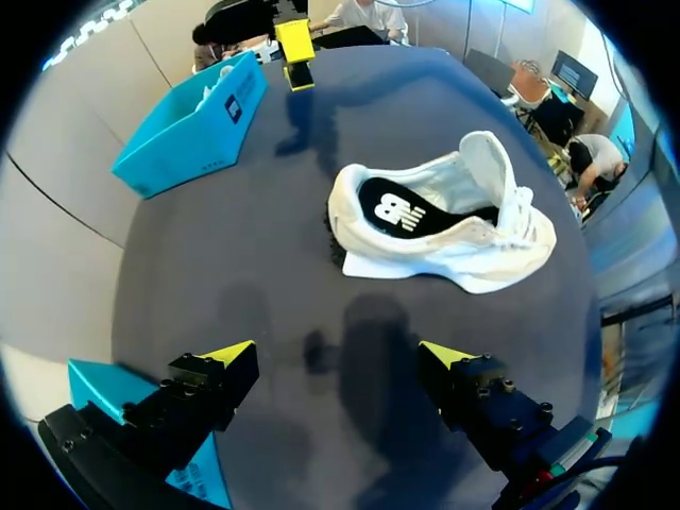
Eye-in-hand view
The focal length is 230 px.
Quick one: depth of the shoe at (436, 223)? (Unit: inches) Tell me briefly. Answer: Around 8.6 inches.
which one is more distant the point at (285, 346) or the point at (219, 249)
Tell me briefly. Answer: That would be the point at (219, 249).
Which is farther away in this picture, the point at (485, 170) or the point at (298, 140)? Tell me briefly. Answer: The point at (298, 140) is more distant.
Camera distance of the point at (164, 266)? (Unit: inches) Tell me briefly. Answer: 12.4 inches or so.
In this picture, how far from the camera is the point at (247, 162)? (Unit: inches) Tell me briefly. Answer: It's roughly 14.3 inches from the lens.
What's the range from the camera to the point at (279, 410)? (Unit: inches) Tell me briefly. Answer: Looks like 8.5 inches.
